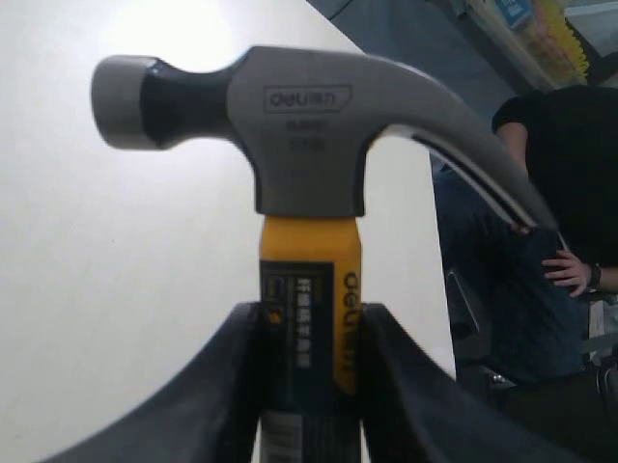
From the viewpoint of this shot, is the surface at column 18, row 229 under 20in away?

Yes

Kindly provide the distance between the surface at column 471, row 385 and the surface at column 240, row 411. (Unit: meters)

0.400m

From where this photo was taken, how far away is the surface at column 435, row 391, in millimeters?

77mm

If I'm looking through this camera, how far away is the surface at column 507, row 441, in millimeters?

63mm

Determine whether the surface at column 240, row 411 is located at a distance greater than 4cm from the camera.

Yes

